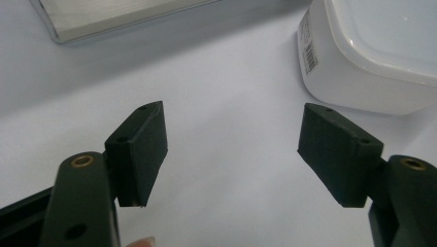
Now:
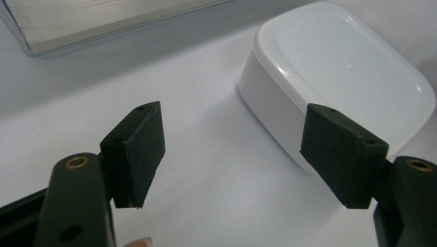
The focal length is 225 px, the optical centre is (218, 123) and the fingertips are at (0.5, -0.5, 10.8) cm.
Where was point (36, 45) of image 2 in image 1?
[64, 33]
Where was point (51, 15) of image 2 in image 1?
[77, 2]
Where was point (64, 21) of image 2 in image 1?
[90, 8]
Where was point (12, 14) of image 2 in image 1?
[41, 1]
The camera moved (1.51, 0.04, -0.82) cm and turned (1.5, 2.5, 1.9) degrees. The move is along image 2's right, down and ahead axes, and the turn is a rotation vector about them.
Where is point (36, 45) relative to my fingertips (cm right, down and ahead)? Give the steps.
Match in image 1: (64, 33)
Lens distortion: small
Corrected for the turn = (64, 33) rotated by (-1.5, -2.5, -1.9) degrees = (48, 42)
Shift in x = 48 - 36 = 12 px
Pixels from centre = 48 - 218 = -170 px
Depth = (focal length · move right - pixels from centre · move ahead) / shift = (225 · 1.51 - (-170) · (-0.82)) / 12 = (339.75 - 139.4) / 12 = 200.35 / 12 = 16.7 cm
Right of the camera ≈ -13.7 cm
Down from the camera ≈ -5.9 cm
Offset = (right, down, depth) - fingertips = (-13.7, -5.9, 16.7) - (0.5, -0.5, 10.8) = (-14.2, -5.4, 5.9) cm
Is that point where the fingertips would close? no
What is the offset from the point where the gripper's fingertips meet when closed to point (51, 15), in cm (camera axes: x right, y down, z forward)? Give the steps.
Match in image 1: (77, 2)
Lens distortion: small, but the point shifts too little to triangulate reliably
Depth by eye ≈ 18.4 cm
Right of the camera ≈ -13.9 cm
Down from the camera ≈ -9.0 cm
Offset = (right, down, depth) - fingertips = (-13.9, -9.0, 18.4) - (0.5, -0.5, 10.8) = (-14.4, -8.5, 7.6) cm
Is that point where the fingertips would close? no
